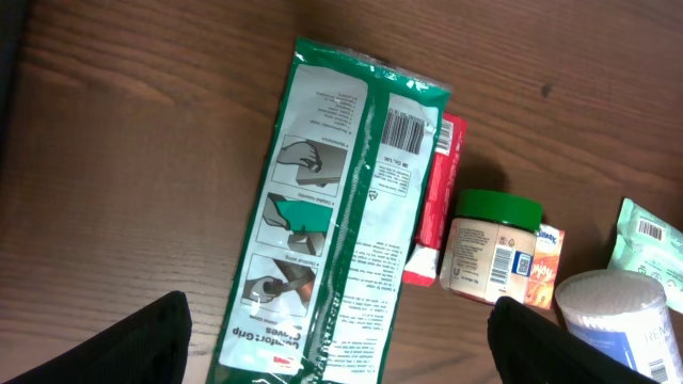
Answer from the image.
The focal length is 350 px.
What forward distance along the gripper's pointing direction separates the fingertips from the barcode at column 403, row 127, in centimetres? Reply in plain English.
The barcode at column 403, row 127 is 21.4cm ahead.

In this image, how far are the gripper's fingertips from the packet at column 312, row 309, in centimetres? Reply in plain English.
About 18.0cm.

Give me the side offset to the barcode at column 403, row 127, measured from the fingertips. Measure in centimetres. Reply in plain English.
5.0cm to the right.

